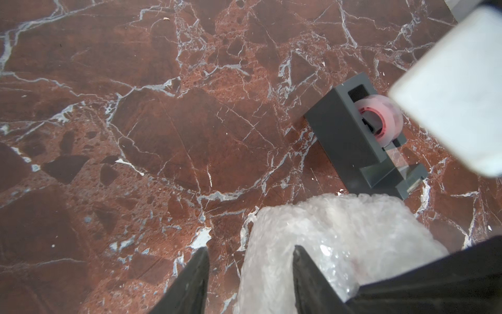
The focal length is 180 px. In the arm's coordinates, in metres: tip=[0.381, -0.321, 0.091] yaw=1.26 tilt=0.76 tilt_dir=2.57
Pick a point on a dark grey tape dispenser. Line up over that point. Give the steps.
Dark grey tape dispenser: pixel (353, 136)
Where the gripper would land: (230, 234)
Gap right in the image ≈ 0.111 m
Gap up in the image ≈ 0.085 m
Image right, in the arm's axes = (cos(yaw), sin(yaw)) = (cos(1.26), sin(1.26)) = (0.306, 0.952)
Image up, in the arm's axes = (-sin(yaw), cos(yaw)) = (-0.952, 0.306)
Move = gap right × image right + gap up × image up = 0.111 × (0.306, 0.952) + 0.085 × (-0.952, 0.306) = (-0.047, 0.132) m
New position = tip + move = (0.381, -0.321) + (-0.047, 0.132) = (0.334, -0.189) m
Length of the move = √((-0.047)² + 0.132²) = 0.140 m
Lined up before the move (within 0.02 m)? 0.140 ≥ 0.02, so no
